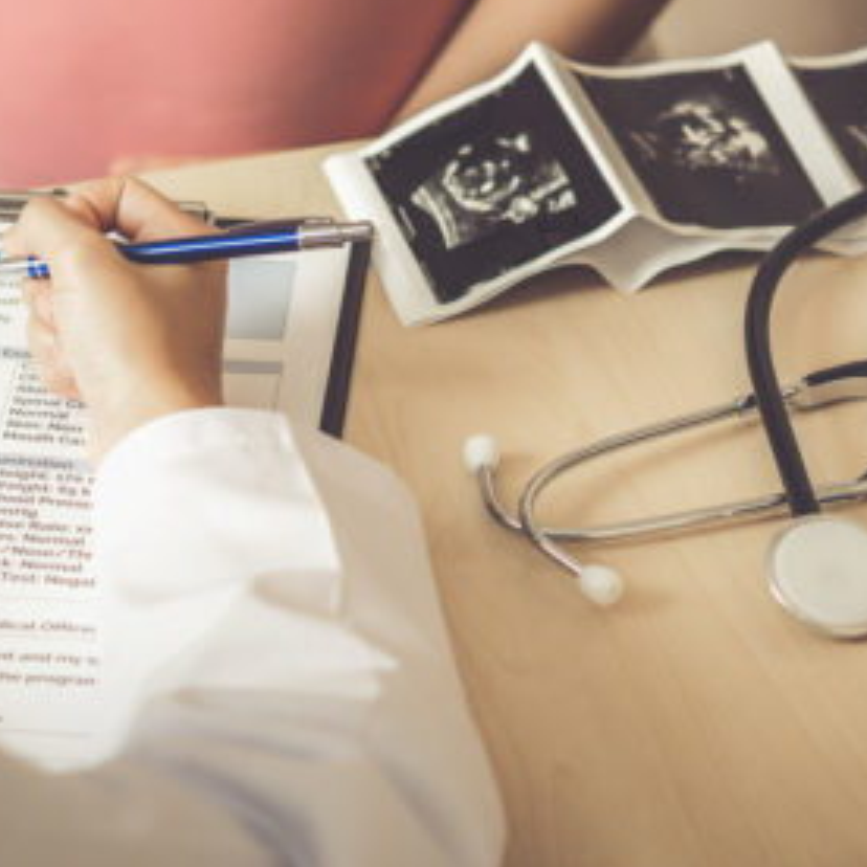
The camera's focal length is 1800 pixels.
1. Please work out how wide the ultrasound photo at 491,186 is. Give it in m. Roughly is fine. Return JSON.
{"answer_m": 0.07}
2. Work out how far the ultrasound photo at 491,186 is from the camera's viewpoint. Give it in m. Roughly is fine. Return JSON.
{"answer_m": 0.67}
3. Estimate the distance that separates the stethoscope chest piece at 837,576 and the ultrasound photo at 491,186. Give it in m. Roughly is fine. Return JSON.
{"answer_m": 0.20}
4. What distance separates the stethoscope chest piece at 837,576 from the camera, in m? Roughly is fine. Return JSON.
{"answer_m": 0.56}
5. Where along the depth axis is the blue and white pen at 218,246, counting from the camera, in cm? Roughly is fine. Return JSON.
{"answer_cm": 59}
